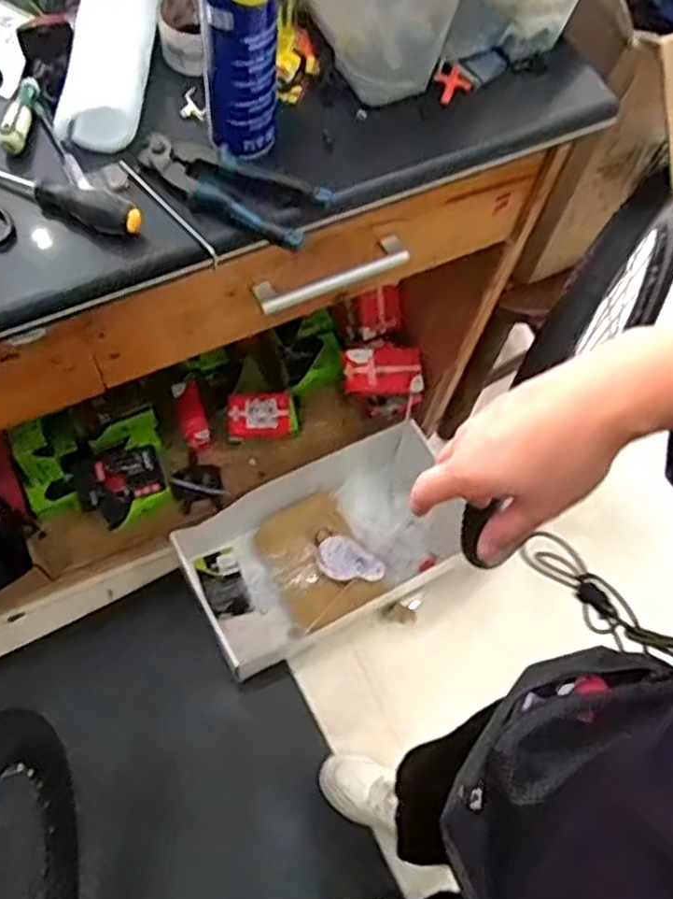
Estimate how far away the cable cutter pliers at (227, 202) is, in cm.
70.0
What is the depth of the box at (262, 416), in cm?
139.6
